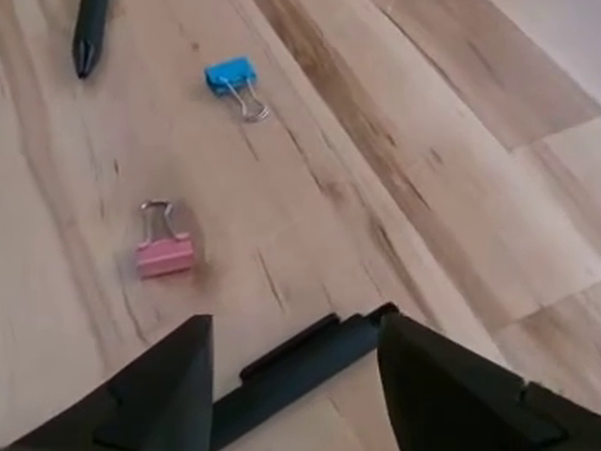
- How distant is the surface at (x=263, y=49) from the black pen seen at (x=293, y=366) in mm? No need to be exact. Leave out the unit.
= 123
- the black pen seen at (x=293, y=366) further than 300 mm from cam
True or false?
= false
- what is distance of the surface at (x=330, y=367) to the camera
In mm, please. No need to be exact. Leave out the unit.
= 132
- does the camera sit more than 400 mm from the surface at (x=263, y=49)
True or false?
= false
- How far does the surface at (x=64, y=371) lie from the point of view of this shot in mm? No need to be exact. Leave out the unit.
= 129
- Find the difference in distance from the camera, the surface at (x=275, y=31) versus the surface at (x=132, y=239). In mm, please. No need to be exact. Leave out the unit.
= 57
